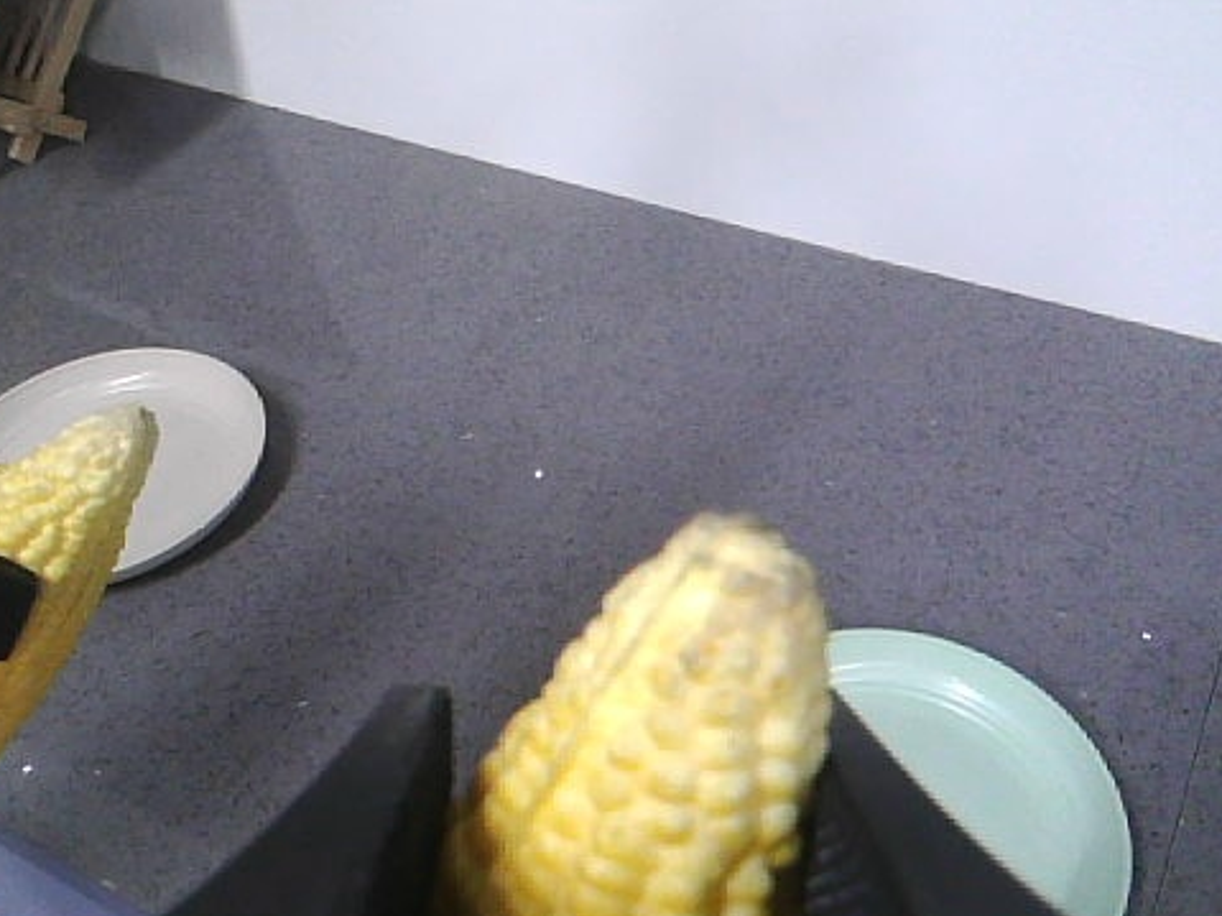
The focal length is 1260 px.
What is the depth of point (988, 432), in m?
0.742
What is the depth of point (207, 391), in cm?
79.3
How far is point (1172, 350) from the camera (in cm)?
78.2
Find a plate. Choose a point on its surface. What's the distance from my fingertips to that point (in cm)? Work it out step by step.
Where the fingertips would meet: at (618, 778), depth ~ 12.0 cm
Plate: at (988, 746), depth ~ 58.8 cm
Forward = object depth - fingertip depth = 58.8 - 12.0 = 46.8 cm
Right of the fingertips ~ 17.2 cm
Down from the fingertips ~ 10.1 cm
Distance = sqrt(forward**2 + right**2 + down**2) = sqrt(46.8**2 + 17.2**2 + 10.1**2) = 50.9 cm
